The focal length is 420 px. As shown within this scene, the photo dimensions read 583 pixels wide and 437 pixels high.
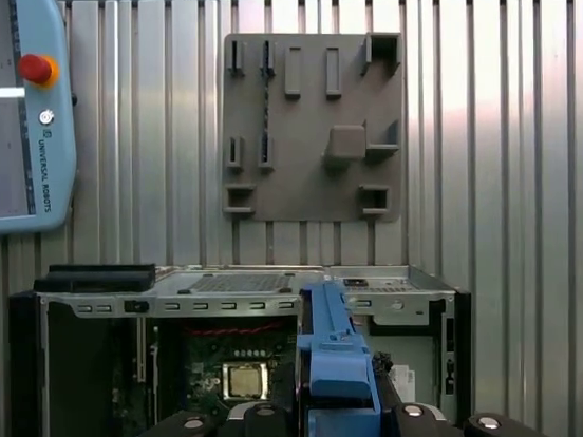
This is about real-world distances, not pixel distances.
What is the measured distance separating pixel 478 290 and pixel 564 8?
0.349 metres

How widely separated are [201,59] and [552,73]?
417 millimetres

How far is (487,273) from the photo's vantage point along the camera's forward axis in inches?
19.10

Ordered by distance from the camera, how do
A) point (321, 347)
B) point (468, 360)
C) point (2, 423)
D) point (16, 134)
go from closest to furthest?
point (321, 347)
point (468, 360)
point (16, 134)
point (2, 423)

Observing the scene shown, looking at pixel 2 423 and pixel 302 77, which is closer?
pixel 302 77

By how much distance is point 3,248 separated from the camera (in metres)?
0.506

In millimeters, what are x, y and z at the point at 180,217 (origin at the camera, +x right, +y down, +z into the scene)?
(-131, -1, 497)

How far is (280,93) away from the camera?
0.478 meters

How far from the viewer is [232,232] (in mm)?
494

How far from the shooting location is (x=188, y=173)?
1.625ft

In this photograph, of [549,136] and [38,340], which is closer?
[38,340]

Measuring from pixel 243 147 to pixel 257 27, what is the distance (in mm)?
144

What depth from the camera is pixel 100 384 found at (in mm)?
455

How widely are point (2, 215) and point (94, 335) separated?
0.173 m

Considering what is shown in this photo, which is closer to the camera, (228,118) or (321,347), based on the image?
(321,347)

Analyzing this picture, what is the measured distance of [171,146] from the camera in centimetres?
49.5

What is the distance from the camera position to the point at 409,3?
1.585ft

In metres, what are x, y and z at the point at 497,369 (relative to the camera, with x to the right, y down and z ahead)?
(0.246, 0.180, 0.487)

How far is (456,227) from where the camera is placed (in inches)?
19.11

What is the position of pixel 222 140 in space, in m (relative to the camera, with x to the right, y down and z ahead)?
(-0.081, -0.091, 0.492)

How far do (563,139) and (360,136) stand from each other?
298 millimetres

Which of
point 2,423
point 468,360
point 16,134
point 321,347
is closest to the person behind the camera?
point 321,347

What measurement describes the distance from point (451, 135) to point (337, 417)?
1.423 ft
